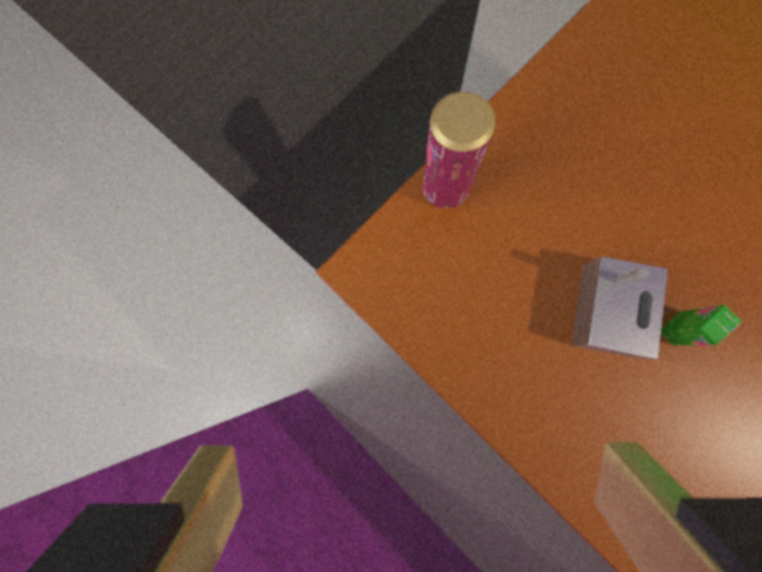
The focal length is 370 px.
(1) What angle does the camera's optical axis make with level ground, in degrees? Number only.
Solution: 80
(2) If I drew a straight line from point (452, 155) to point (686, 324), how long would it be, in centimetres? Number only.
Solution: 29
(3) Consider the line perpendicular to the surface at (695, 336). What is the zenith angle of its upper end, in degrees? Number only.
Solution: 90
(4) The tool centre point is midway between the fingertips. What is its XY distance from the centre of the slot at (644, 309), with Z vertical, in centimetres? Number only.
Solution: 24
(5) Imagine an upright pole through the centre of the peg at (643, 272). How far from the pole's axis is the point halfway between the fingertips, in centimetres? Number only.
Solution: 24
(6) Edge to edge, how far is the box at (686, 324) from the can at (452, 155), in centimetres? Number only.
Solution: 25
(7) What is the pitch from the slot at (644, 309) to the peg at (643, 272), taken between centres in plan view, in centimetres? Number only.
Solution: 4
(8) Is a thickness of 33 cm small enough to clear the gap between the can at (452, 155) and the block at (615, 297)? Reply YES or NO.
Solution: NO
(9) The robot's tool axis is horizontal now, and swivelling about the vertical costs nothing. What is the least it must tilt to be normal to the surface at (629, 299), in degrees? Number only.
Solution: 90
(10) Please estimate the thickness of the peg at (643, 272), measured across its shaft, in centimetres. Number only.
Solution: 1
